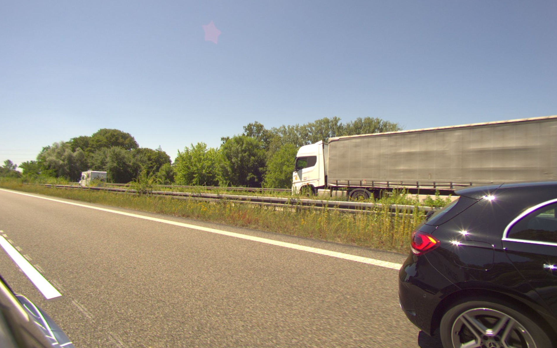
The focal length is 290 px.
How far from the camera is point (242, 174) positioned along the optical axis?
161 feet

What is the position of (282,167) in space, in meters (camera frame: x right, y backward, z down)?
(0.48, -41.02, -0.91)

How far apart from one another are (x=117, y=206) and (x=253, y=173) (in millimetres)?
33192

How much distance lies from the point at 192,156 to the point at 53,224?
4773 cm

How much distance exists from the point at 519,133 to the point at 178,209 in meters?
14.1

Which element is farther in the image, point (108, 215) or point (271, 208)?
point (108, 215)

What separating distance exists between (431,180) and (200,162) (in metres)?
48.7

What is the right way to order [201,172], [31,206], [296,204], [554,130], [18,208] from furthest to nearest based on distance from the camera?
1. [201,172]
2. [31,206]
3. [18,208]
4. [554,130]
5. [296,204]

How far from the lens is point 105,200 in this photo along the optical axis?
55.0ft

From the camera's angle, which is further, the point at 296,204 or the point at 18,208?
the point at 18,208

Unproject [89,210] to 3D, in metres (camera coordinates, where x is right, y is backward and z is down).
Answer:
(-8.70, -13.36, 1.63)

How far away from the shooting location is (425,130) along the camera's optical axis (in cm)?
1437

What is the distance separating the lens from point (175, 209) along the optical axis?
11.9m

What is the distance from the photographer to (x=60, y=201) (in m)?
18.8

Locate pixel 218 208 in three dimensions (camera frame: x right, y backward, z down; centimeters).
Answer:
(-233, -1122, 129)

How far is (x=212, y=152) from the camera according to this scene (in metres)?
55.5

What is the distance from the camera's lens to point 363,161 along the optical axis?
18592mm

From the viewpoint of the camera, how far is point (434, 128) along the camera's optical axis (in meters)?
14.1

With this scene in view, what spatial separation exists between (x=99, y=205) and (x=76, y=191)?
9.26 meters

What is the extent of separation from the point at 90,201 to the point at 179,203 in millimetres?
9171

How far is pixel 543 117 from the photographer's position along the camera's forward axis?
458 inches

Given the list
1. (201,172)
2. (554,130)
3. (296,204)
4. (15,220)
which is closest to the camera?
(296,204)

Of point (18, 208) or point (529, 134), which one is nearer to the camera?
point (529, 134)
